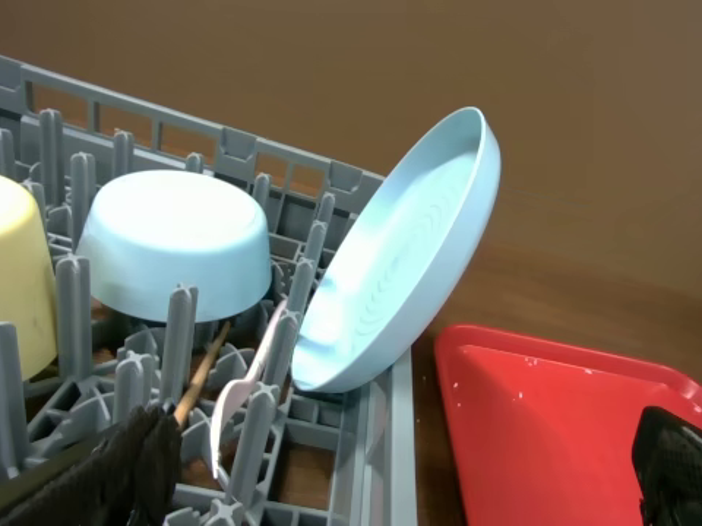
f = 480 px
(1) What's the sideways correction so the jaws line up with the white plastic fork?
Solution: It comes to 88 mm to the left.
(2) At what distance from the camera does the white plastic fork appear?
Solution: 250 mm or so.
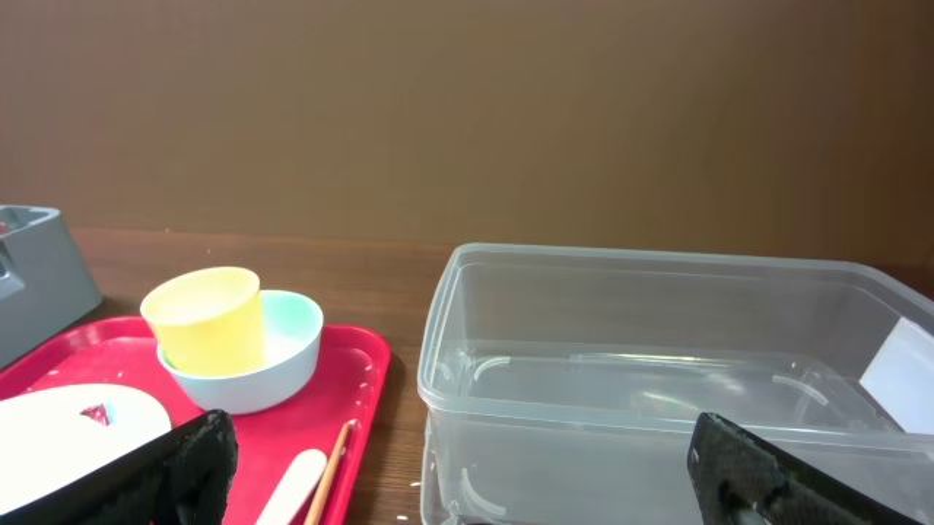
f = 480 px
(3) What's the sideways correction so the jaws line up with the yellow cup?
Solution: It comes to 188 mm to the left.
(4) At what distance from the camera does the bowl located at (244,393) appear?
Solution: 324 mm or so.
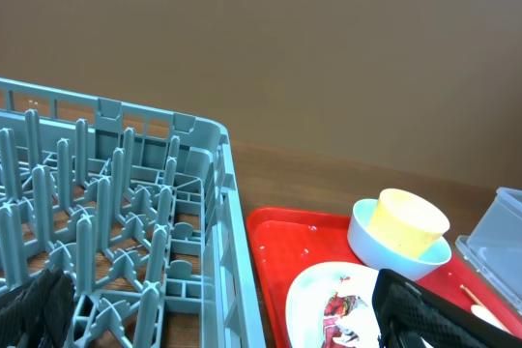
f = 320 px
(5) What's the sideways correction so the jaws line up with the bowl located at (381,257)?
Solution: It comes to 182 mm to the right.
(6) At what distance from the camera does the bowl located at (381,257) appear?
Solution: 359 mm or so.
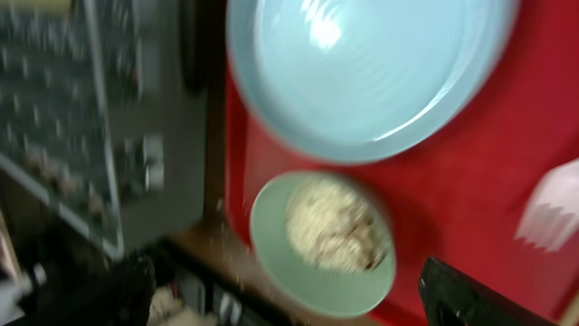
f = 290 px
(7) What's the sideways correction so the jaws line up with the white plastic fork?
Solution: It comes to 158 mm to the right.
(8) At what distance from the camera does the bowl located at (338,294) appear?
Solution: 262 mm or so.
